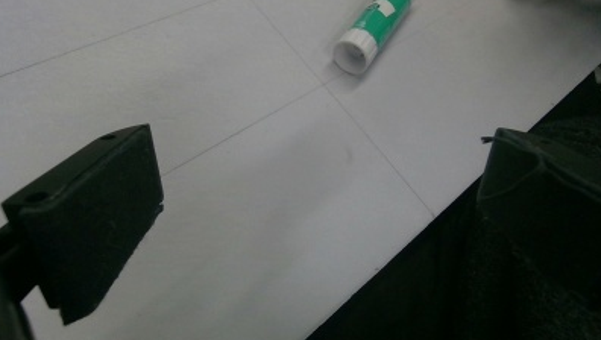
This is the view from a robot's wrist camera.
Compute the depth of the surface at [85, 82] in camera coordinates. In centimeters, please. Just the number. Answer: 17.9
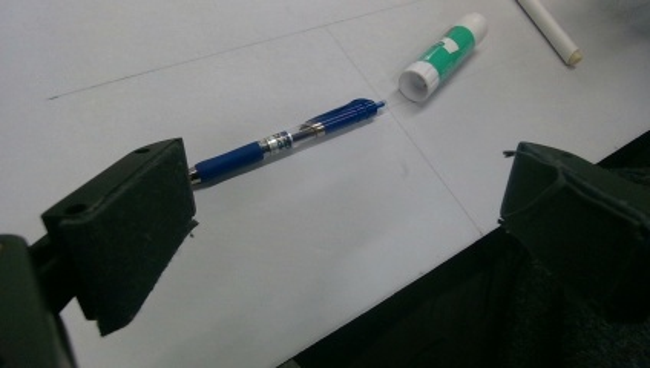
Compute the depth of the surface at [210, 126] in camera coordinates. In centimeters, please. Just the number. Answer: 21.0
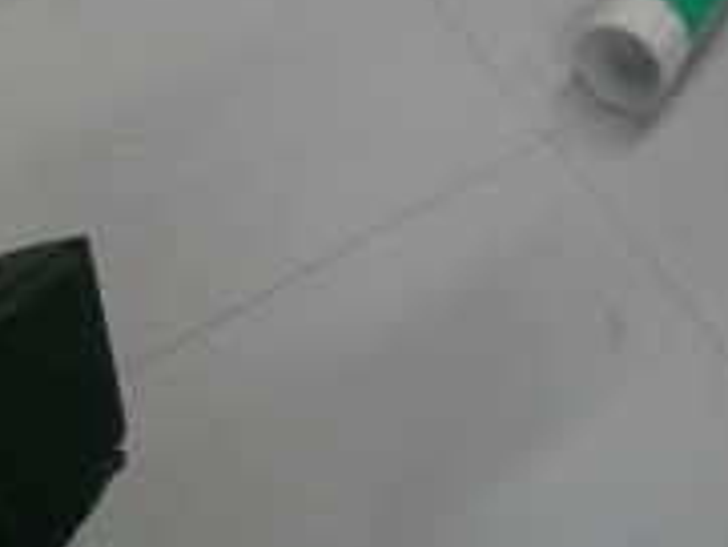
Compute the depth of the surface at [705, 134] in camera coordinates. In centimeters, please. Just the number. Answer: 22.1
